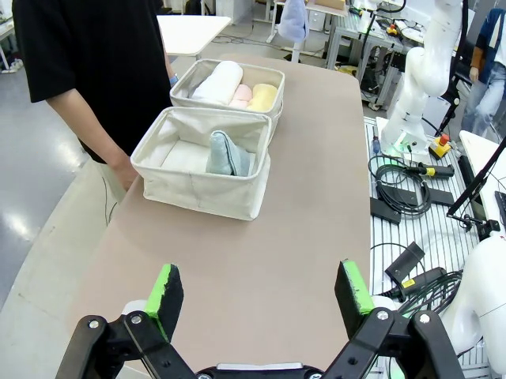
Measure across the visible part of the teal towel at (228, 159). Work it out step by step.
Actual size ≈ 6.8 cm
Edges: (227, 174), (231, 140)
Apparent size = √((231 − 227)² + (174 − 140)²) = 34 px
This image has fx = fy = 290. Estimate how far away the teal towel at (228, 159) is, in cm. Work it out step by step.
Distance = focal length × actual size ÷ apparent size = 290 × 6.8 ÷ 34 = 58.0 cm
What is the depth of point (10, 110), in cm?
234.1
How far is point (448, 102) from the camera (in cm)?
187.5
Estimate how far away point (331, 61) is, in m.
2.306
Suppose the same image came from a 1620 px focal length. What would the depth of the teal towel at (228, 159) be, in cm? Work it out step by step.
Distance = focal length × actual size ÷ apparent size = 1620 × 6.8 ÷ 34 = 324.0 cm
